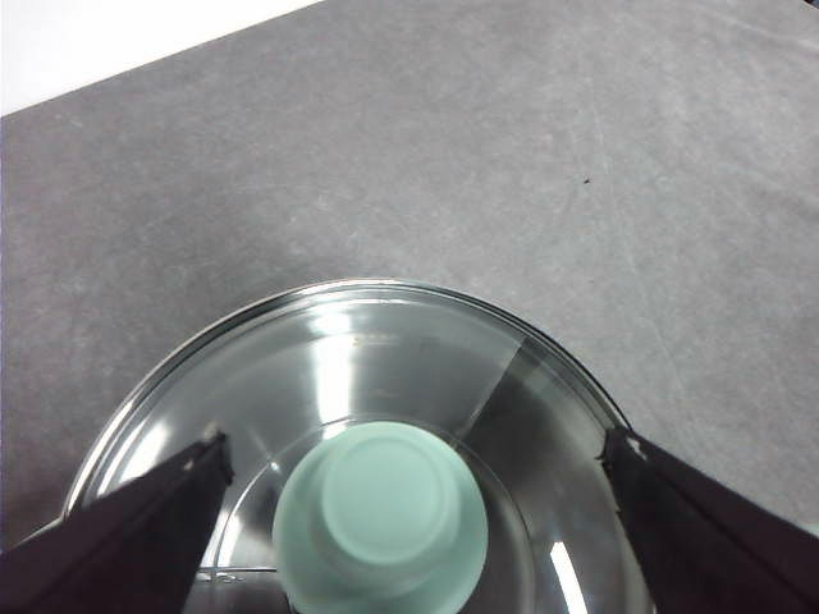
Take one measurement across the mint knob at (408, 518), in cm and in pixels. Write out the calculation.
True span ≈ 4.7 cm
Opposite edges: (274, 518), (486, 518)
Apparent span = 486 − 274 = 212 px
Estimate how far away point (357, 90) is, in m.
0.457
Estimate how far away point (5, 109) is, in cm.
41.2
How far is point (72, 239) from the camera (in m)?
0.363
